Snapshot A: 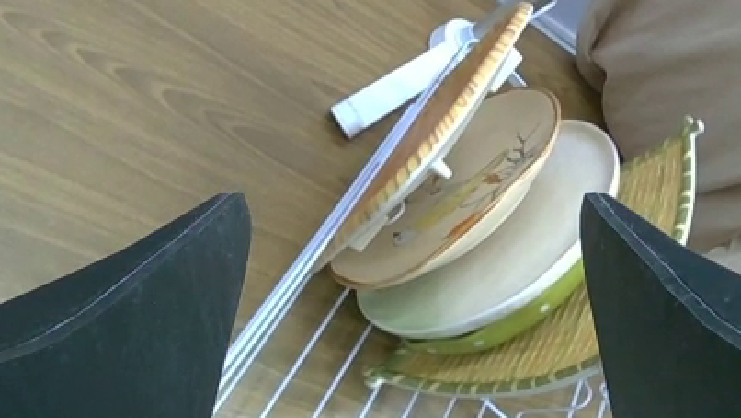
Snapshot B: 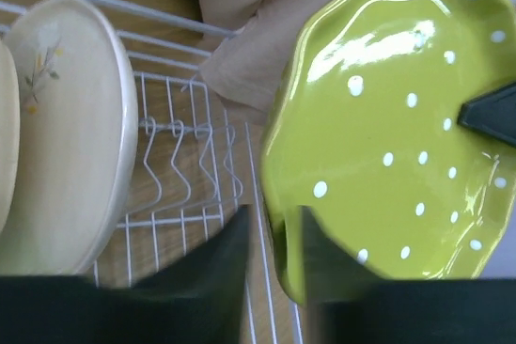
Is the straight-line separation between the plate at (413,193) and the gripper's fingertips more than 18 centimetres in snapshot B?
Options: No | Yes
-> No
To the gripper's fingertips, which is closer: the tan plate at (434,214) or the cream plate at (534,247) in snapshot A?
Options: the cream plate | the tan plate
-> the cream plate
